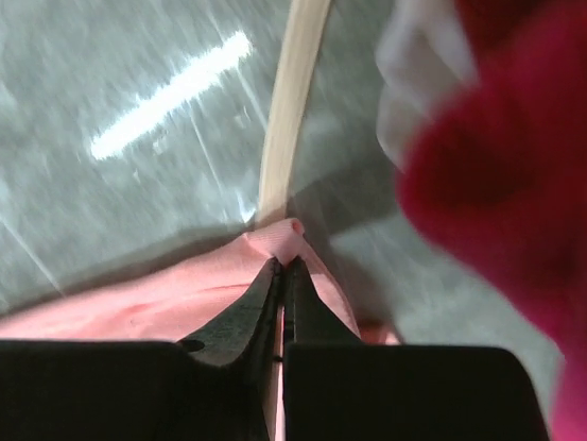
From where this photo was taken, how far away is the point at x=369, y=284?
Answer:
It's roughly 164 millimetres from the lens.
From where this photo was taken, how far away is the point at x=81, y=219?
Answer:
It's roughly 163 millimetres from the lens.
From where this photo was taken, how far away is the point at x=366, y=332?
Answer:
It's roughly 177 millimetres from the lens.
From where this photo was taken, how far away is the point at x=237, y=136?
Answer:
It's roughly 137 millimetres from the lens.
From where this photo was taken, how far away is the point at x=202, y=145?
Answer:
It's roughly 140 millimetres from the lens.
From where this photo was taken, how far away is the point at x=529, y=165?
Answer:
It's roughly 56 millimetres from the lens.
